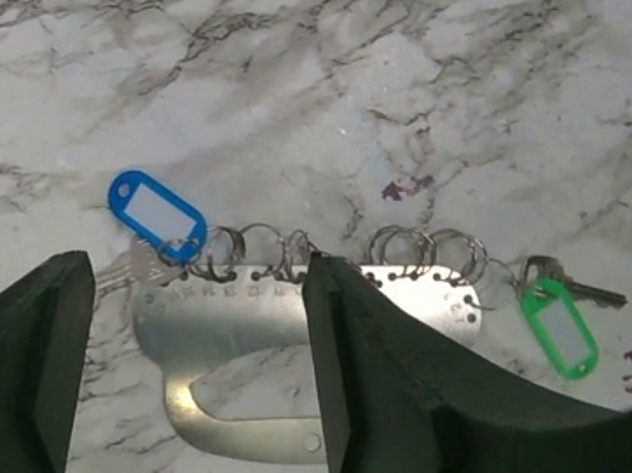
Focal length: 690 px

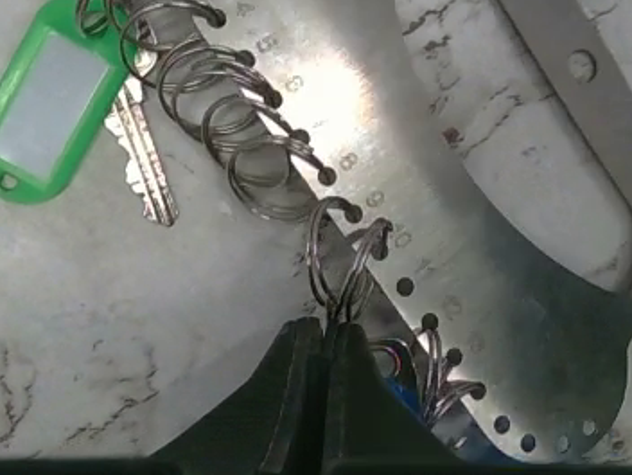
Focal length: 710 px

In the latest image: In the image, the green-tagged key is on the left.
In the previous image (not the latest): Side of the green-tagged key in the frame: right.
